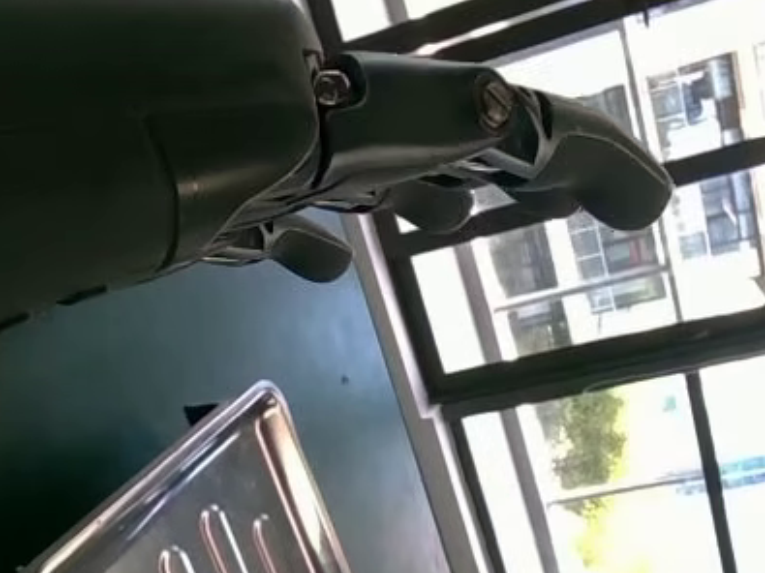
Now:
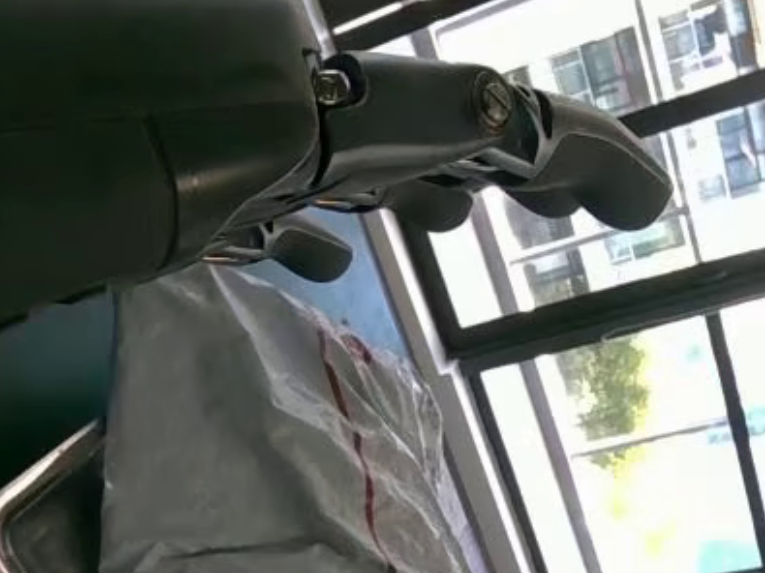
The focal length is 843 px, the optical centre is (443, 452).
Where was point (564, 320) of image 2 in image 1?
[545, 371]
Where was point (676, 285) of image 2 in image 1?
[656, 343]
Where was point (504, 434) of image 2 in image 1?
[482, 480]
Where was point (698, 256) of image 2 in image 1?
[678, 313]
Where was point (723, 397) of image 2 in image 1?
[698, 451]
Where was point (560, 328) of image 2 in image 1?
[541, 378]
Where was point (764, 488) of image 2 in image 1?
[735, 542]
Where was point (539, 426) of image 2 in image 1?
[516, 473]
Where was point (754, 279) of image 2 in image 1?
[732, 341]
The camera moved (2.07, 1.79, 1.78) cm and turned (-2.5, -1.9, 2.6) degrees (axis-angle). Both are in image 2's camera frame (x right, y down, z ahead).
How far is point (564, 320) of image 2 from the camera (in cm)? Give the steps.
In image 1: (545, 371)
Lens distortion: small
Without the rotation = (545, 371) rotated by (2.5, 1.9, -2.6) degrees = (569, 328)
Disparity in y = 328 - 320 = 8 px, too small to triangulate
Estimated depth ~ 237.1 cm
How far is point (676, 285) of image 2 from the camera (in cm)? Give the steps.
In image 1: (656, 343)
Lens distortion: small
Without the rotation = (656, 343) rotated by (2.5, 1.9, -2.6) degrees = (681, 294)
Disparity in y = 294 - 285 = 9 px, too small to triangulate
Estimated depth ~ 226.4 cm
